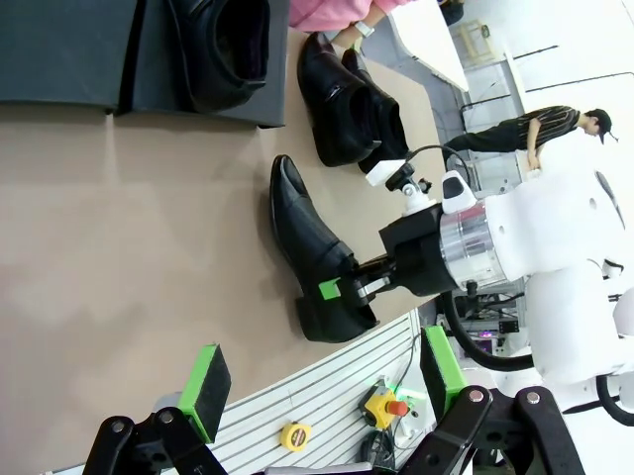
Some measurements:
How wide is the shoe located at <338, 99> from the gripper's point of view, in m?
0.111 m
